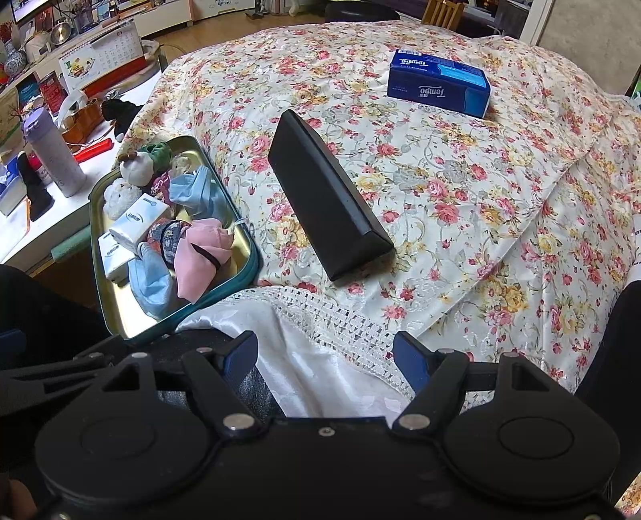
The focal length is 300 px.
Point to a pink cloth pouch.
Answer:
[200,255]

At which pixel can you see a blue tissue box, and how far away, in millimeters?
[438, 81], 348 millimeters

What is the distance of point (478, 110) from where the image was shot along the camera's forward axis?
362 millimetres

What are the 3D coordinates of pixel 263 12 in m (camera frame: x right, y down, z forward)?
(-0.532, -2.068, 1.754)

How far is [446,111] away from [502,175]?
0.146 meters

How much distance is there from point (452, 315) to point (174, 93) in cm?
62.4

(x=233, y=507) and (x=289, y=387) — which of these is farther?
(x=289, y=387)

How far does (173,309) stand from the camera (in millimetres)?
277

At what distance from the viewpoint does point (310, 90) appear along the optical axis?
38.3cm

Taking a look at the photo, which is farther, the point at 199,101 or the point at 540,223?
the point at 199,101

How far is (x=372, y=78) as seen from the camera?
42.4 centimetres

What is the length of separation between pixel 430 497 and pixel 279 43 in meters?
0.673

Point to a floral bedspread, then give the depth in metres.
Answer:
(440, 181), 0.301 metres

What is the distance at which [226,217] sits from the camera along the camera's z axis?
34.9 cm

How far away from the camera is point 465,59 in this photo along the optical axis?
0.497m

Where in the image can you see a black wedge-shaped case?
(323, 196)

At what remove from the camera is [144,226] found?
0.308 meters

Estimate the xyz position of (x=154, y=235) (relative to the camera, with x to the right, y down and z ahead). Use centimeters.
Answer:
(-20.0, -3.4, 30.3)

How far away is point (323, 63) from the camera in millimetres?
435

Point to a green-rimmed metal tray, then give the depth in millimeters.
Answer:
(248,244), 334 millimeters

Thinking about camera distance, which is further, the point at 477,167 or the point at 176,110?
the point at 176,110

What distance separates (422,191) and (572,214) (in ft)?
0.705
